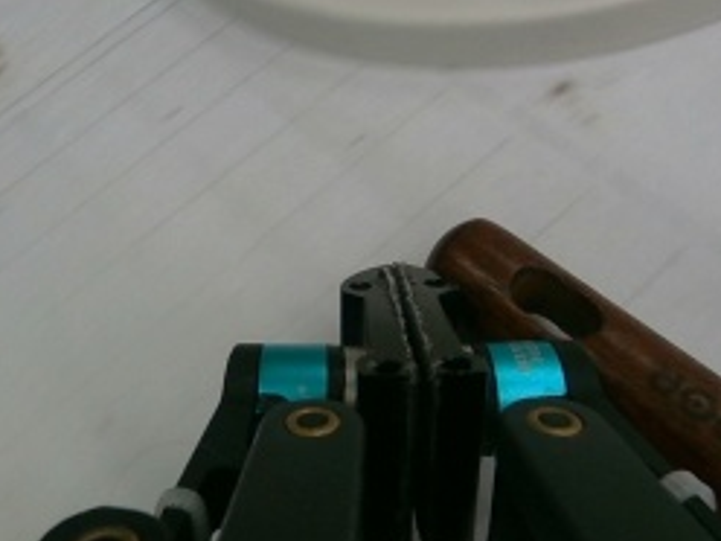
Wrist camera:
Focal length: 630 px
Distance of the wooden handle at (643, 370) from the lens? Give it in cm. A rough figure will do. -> Around 8 cm.
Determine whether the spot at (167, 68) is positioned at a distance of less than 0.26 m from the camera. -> Yes.
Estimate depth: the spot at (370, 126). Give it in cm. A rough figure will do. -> Around 14 cm.
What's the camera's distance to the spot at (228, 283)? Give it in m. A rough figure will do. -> Around 0.12 m.
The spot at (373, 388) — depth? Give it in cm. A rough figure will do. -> Around 7 cm.
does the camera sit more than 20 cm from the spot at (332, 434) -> No.
